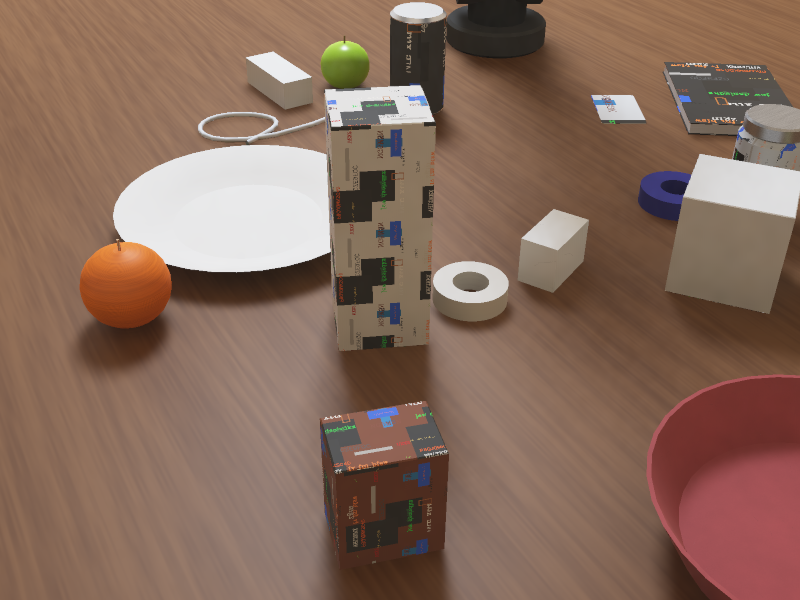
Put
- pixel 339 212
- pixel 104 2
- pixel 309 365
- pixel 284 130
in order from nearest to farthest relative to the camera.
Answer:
pixel 339 212
pixel 309 365
pixel 284 130
pixel 104 2

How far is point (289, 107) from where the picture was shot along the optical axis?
118.8 centimetres

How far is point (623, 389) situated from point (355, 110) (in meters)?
0.296

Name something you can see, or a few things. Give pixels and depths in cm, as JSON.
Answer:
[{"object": "box", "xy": [733, 232], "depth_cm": 80.8}]

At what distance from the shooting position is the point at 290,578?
59.9 cm

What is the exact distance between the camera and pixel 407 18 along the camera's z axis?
1100 millimetres

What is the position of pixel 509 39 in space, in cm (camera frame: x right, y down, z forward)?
(14.9, -35.5, 131.6)

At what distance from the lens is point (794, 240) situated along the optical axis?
0.938 m

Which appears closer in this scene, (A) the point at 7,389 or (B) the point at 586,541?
(B) the point at 586,541

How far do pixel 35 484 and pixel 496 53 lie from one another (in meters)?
0.896

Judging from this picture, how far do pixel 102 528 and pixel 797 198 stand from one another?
0.603 metres

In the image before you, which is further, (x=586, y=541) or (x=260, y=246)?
(x=260, y=246)

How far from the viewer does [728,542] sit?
2.033ft

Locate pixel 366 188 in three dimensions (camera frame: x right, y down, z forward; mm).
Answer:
(-24, -81, 706)

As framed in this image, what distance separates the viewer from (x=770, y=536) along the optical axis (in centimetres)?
62.4

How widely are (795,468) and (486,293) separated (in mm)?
280

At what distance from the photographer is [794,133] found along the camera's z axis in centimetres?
89.7

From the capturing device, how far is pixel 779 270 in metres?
0.810
